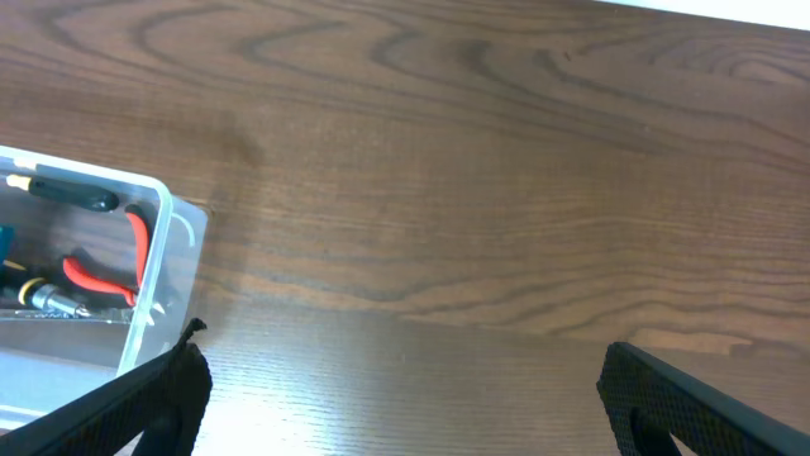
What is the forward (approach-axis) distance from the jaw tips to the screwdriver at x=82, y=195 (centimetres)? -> 27.0
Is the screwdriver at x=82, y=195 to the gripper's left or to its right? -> left
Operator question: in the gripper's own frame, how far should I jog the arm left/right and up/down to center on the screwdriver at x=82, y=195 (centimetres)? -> left: 28.8, down: 5.6
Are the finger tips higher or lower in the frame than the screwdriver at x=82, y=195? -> lower
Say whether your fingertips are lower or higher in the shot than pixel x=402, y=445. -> higher
